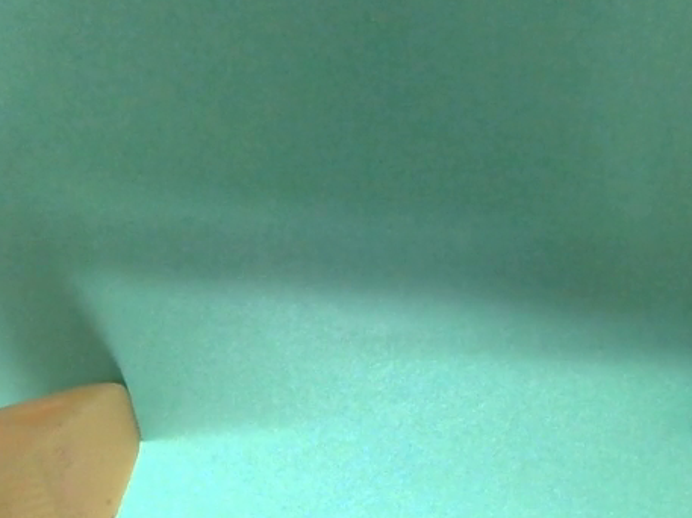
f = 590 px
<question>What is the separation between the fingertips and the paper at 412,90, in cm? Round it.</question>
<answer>5 cm away.</answer>
